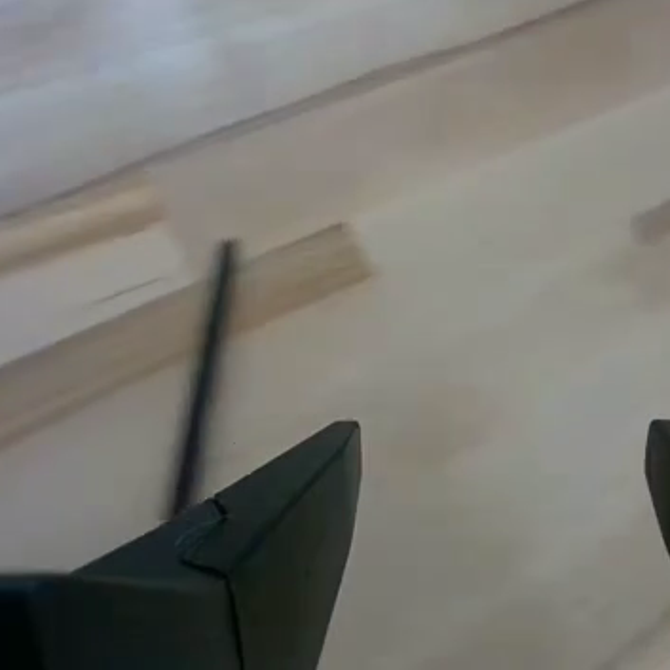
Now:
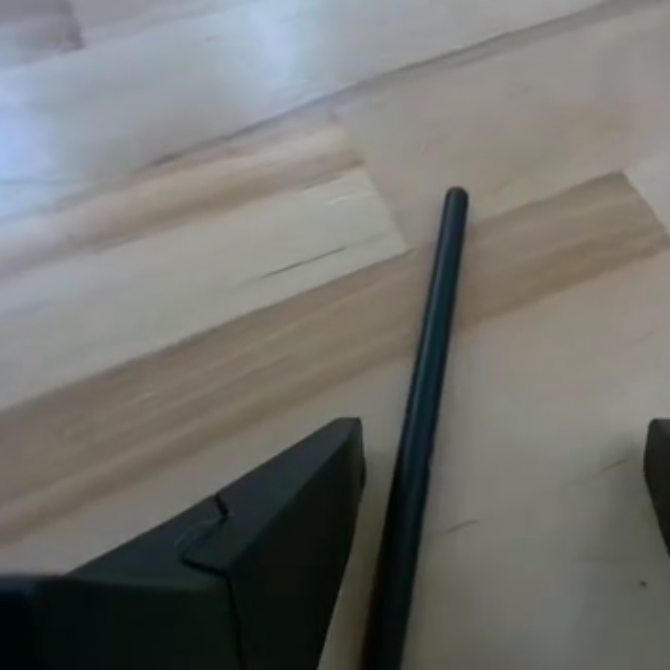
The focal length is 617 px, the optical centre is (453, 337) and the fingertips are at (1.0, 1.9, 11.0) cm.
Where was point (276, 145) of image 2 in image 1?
[98, 202]
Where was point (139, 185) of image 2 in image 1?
out of view
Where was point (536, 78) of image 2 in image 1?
[292, 151]
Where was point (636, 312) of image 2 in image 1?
[347, 322]
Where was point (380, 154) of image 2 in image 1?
[178, 208]
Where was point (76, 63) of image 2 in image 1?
out of view
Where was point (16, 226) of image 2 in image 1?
out of view
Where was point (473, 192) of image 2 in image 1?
[243, 238]
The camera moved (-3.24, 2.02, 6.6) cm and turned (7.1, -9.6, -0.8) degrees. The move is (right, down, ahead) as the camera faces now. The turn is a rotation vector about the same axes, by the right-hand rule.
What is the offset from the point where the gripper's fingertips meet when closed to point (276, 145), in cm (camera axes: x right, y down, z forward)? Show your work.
In image 1: (98, 202)
Lens distortion: small
Corrected for the turn = (98, 202) rotated by (-7.1, 9.6, 0.8) degrees = (231, 284)
Shift in y = 284 − 145 = 139 px
Pixels from centre = 284 − 337 = -53 px
Depth = (focal length × move down − pixels from centre × move ahead) / shift = (617 × 2.02 − (-53) × 6.6) / 139 = (1246.34 − (-349.8)) / 139 = 1596.14 / 139 = 11.5 cm
Right of the camera = (x − centre x) × depth / focal length = (276 − 453) × 11.5 / 617 = -3.3 cm
Down from the camera = (y − centre y) × depth / focal length = (145 − 337) × 11.5 / 617 = -3.6 cm
Offset = (right, down, depth) − fingertips = (-3.3, -3.6, 11.5) − (1.0, 1.9, 11.0) = (-4.3, -5.5, 0.5) cm
Between the fingers? no
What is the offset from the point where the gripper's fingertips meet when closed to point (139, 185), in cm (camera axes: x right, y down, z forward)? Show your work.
In image 1: out of view, so can't triangulate
Depth ≈ 11.1 cm
Right of the camera = (x − centre x) × depth / focal length = (139 − 453) × 11.1 / 617 = -5.6 cm
Down from the camera = (y − centre y) × depth / focal length = (185 − 337) × 11.1 / 617 = -2.7 cm
Offset = (right, down, depth) − fingertips = (-5.6, -2.7, 11.1) − (1.0, 1.9, 11.0) = (-6.6, -4.6, 0.1) cm
Between the fingers? no
